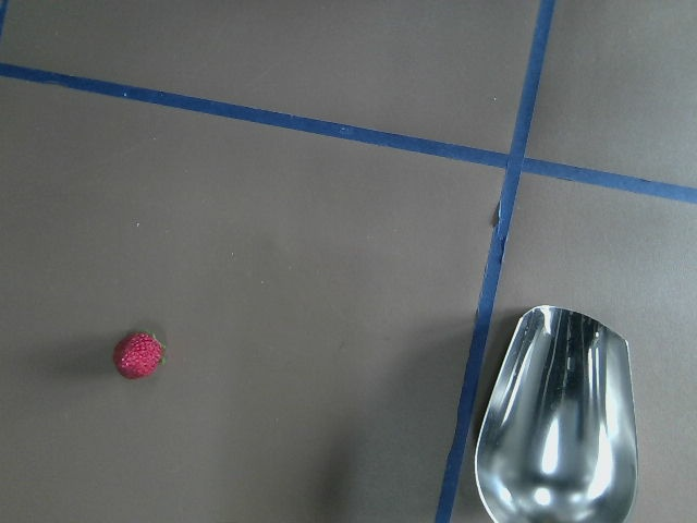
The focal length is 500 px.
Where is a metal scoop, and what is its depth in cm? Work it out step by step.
Pixel: (559, 420)
Edge pixels: (485, 414), (634, 414)
Size in pixels = 634 - 485 = 149 px
True size ≈ 9.6 cm
Depth = focal length * true size / size in pixels = 500 * 9.6 / 149 = 32.2 cm
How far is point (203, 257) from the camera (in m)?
0.367
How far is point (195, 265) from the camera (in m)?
0.367
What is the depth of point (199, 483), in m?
0.362
